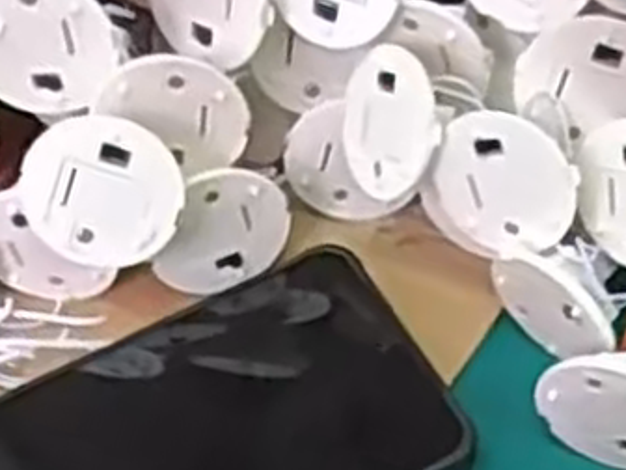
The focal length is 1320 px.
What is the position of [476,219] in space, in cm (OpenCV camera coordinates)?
(4.2, -0.4, 33.6)

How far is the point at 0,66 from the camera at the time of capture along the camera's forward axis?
0.35 metres

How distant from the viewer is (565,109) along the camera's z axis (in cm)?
32.9

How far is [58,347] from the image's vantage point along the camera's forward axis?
356 millimetres

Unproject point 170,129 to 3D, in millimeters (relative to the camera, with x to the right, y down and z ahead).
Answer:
(-36, -27, 346)

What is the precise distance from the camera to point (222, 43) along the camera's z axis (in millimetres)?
357

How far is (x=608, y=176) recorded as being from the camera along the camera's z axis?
0.33m

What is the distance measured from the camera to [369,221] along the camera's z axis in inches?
14.87

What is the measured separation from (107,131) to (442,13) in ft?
0.29

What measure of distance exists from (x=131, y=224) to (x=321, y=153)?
6.1 centimetres

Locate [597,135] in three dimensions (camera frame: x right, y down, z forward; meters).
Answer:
(0.072, -0.025, 0.328)

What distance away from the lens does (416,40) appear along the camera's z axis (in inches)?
13.56

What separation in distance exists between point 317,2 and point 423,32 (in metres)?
0.03

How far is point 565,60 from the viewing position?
0.33 meters

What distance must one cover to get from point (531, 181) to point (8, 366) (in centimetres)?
14.4

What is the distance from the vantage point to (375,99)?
0.35 m

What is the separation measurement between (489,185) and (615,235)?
0.116ft
